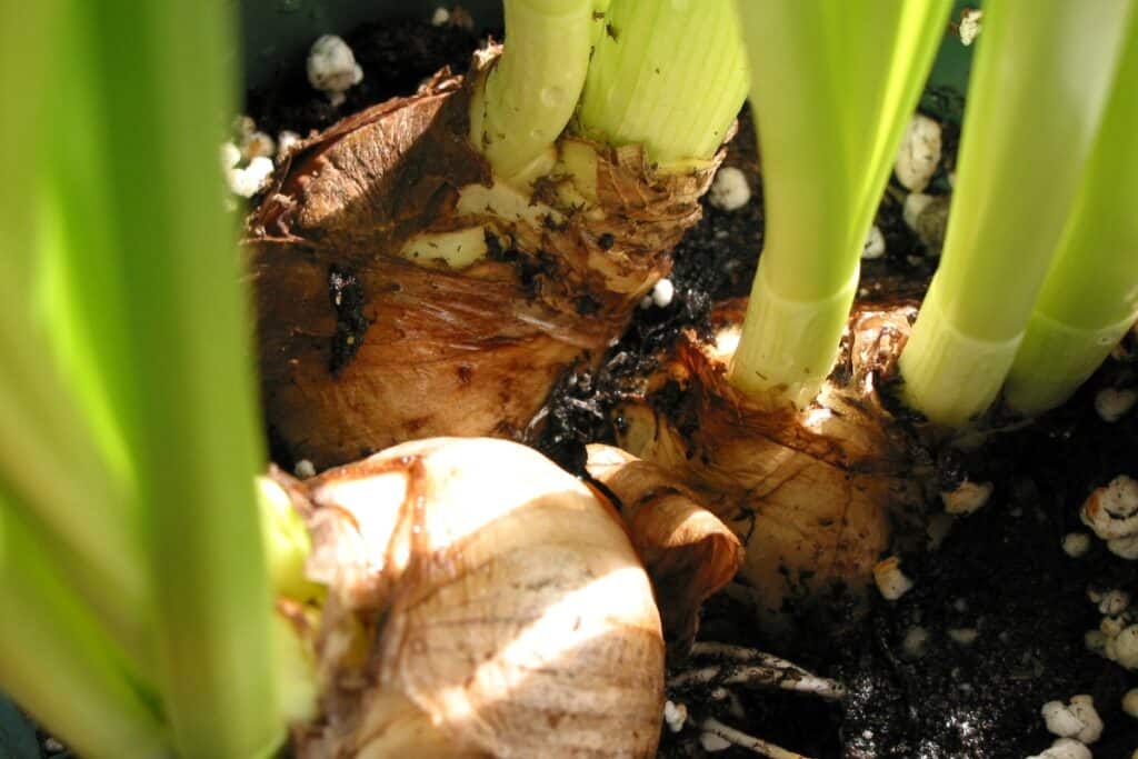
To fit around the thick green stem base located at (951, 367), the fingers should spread 13 mm.
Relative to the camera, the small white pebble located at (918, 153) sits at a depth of 238 mm.
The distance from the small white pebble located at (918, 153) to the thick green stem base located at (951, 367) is 61 mm.
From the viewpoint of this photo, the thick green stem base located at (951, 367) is 185 mm away.
